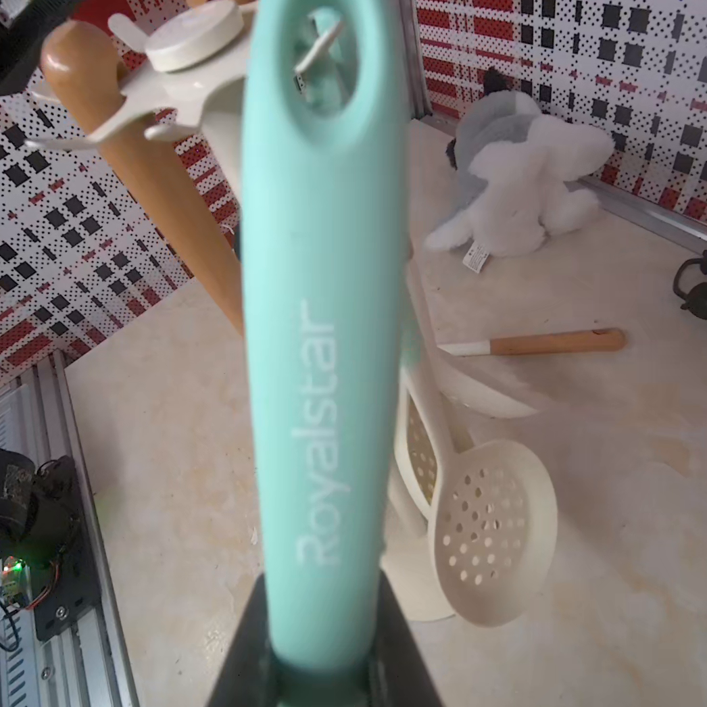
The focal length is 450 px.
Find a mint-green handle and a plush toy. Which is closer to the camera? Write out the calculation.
Mint-green handle: pixel (323, 163), depth ≈ 5.2 cm
Plush toy: pixel (517, 151), depth ≈ 48.7 cm
Compare the depths: 5.2 < 48.7
Answer: mint-green handle
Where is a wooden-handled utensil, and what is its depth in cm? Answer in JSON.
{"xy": [603, 337], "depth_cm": 45.7}
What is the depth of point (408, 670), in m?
0.07
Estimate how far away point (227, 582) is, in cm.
45.8
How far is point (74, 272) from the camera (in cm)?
70.2
